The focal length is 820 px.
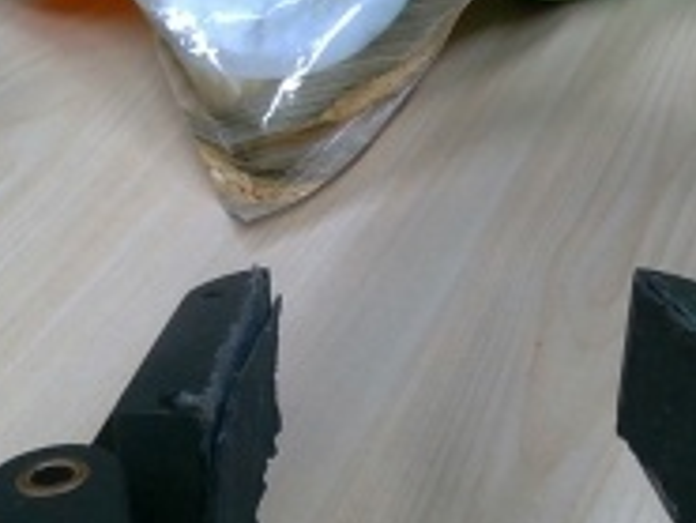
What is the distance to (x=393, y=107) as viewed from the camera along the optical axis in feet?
0.766

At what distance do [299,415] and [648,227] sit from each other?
0.112 meters

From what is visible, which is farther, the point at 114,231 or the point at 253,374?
the point at 114,231

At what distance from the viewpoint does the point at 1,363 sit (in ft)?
0.634

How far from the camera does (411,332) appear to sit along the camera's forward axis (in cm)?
20.1

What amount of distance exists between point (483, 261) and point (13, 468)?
16.0cm

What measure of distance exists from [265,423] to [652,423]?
0.152 ft

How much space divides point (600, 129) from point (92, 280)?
15.5 cm

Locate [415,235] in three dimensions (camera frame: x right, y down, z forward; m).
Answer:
(0.018, -0.007, 0.221)

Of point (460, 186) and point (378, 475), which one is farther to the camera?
point (460, 186)

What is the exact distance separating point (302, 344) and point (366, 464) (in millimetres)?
35

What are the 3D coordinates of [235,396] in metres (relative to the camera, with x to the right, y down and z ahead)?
(-0.011, 0.013, 0.080)

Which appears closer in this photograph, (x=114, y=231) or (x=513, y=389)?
(x=513, y=389)

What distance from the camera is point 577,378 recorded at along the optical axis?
194mm

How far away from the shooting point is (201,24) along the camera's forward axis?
22.6cm

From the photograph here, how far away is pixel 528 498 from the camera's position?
17.5 centimetres

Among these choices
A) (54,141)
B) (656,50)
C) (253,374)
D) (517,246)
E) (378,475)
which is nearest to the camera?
(253,374)

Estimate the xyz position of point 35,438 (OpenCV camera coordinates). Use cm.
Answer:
(-6.9, 3.9, 18.1)

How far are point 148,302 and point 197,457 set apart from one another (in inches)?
5.43

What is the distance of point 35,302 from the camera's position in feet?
0.671

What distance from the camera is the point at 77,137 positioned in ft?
0.793

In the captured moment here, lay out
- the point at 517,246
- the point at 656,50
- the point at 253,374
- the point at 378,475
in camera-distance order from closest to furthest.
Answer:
the point at 253,374
the point at 378,475
the point at 517,246
the point at 656,50

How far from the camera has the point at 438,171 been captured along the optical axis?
0.775 feet
